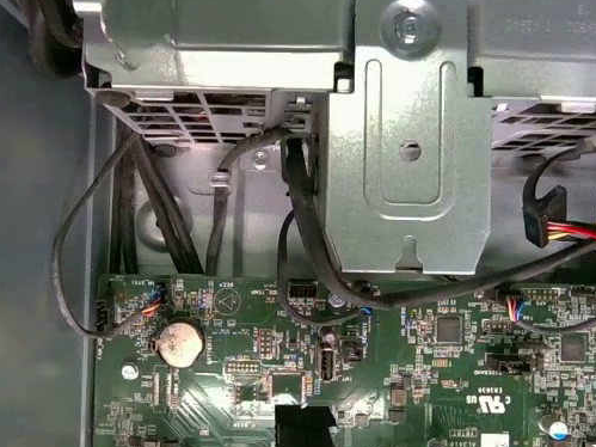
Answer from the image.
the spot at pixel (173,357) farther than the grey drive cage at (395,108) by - 68mm
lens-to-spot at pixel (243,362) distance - 216mm
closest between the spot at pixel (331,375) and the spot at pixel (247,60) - the spot at pixel (247,60)
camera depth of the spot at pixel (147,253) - 230mm
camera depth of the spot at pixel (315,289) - 216mm
